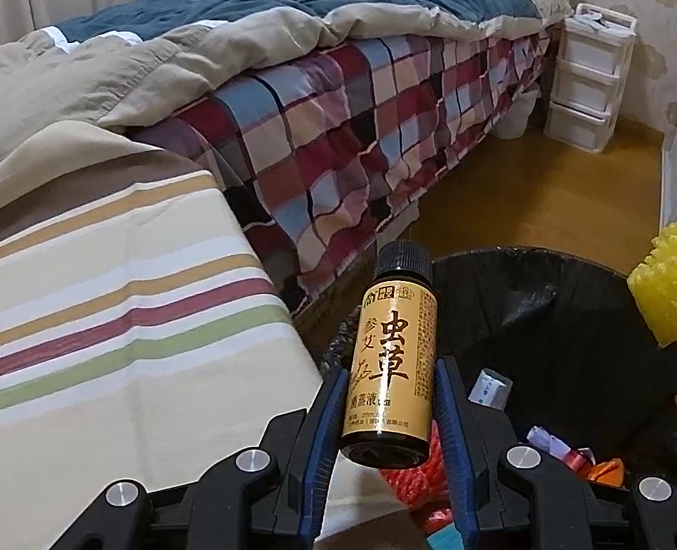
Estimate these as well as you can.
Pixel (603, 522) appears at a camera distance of 57 millimetres.
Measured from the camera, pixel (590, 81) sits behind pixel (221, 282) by 1149 millimetres.
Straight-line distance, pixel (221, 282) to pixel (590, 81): 1697 millimetres.
